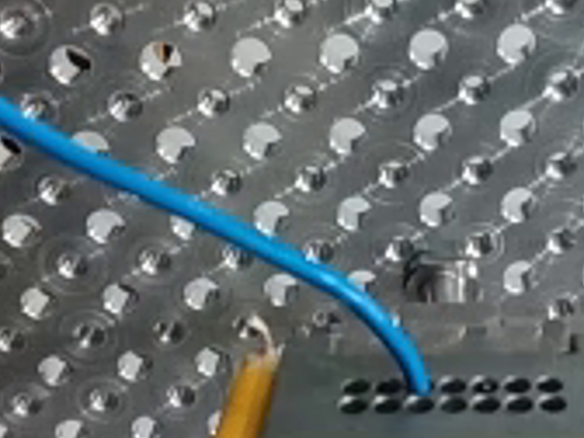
The spot at x=467, y=269 lies at roughly 10 inches from the camera.
The Euclidean distance from the spot at x=81, y=196 to the spot at x=206, y=349 measures 2 inches.
The distance from the spot at x=64, y=359 to the spot at x=512, y=238 is 5 inches.
The spot at x=196, y=189 lies at a distance from the spot at x=422, y=116 of about 2 inches.
From the lens, the spot at x=422, y=116 is about 9 inches away.
